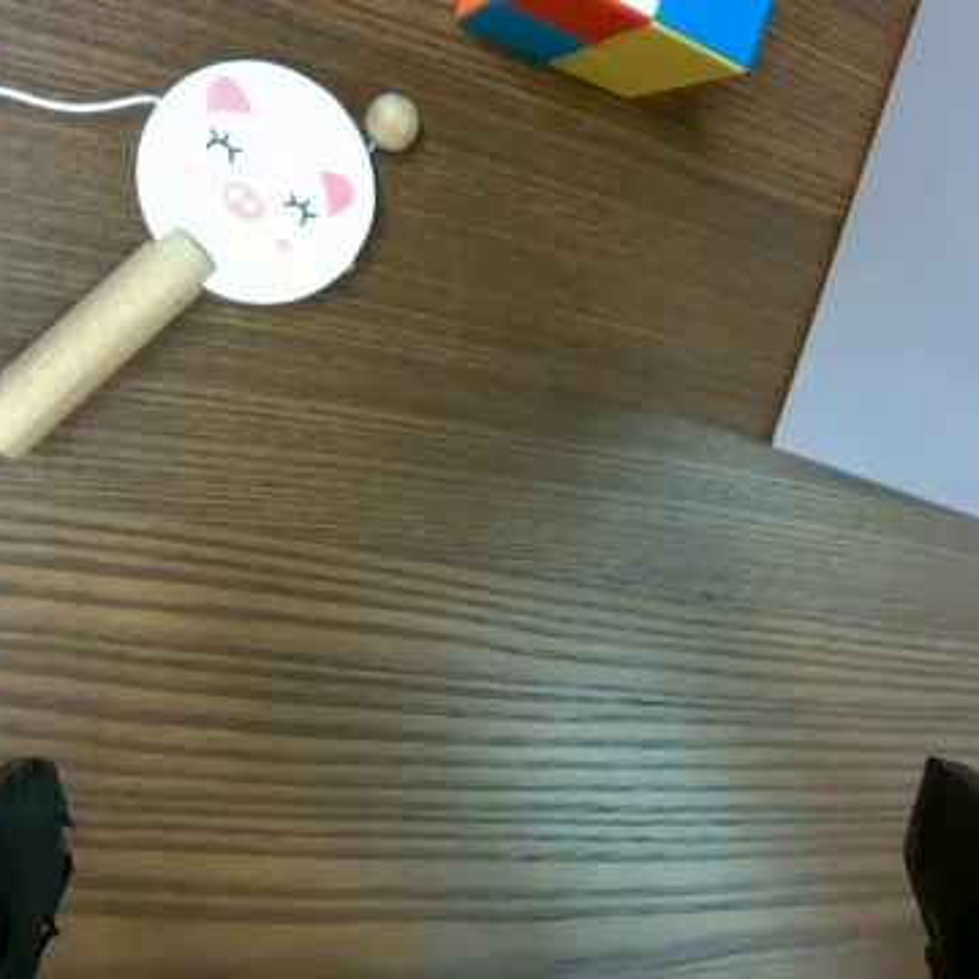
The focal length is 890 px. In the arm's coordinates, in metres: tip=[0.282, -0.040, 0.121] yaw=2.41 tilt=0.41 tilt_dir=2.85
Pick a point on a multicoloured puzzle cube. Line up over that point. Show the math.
Multicoloured puzzle cube: at (643, 44)
Spot straight below the gripper: (283, 481)
Gap right in the picture ≈ 0.073 m
Gap up in the picture ≈ 0.098 m
Picture right, in the arm's axes = (cos(yaw), sin(yaw)) = (cos(2.41), sin(2.41)) = (-0.744, 0.668)
Picture up, in the arm's axes = (-sin(yaw), cos(yaw)) = (-0.668, -0.744)
Move = gap right × picture right + gap up × picture up = 0.073 × (-0.744, 0.668) + 0.098 × (-0.668, -0.744) = (-0.120, -0.024) m
Goal = tip + move = (0.282, -0.040) + (-0.120, -0.024) = (0.162, -0.064) m
Length of the move = √((-0.120)² + (-0.024)²) = 0.122 m
Lined up before the move (within 0.02 m)? 0.122 ≥ 0.02, so no
